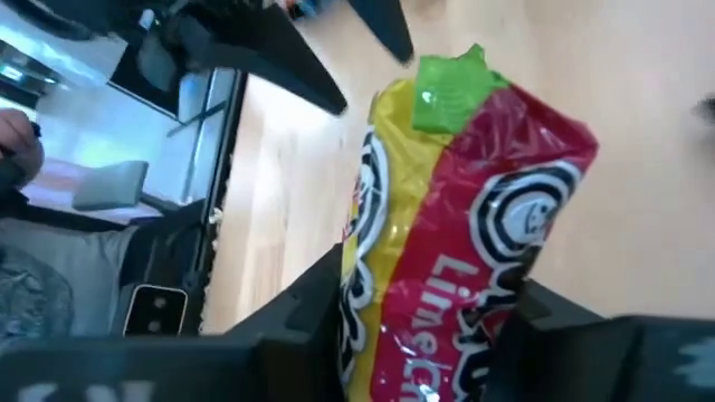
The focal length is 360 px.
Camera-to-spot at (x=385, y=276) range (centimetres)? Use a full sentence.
Relative to the camera, the spot at (x=385, y=276) sits at a depth of 6.5 centimetres.
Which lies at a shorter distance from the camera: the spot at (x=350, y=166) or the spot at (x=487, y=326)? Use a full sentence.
Of the spot at (x=350, y=166) and the spot at (x=487, y=326), the one in front from the camera's view is the spot at (x=487, y=326).
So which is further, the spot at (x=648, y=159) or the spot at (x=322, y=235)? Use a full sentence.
Between the spot at (x=648, y=159) and the spot at (x=322, y=235), the more distant from the lens is the spot at (x=322, y=235).
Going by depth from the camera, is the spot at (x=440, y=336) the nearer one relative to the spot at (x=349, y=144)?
Yes
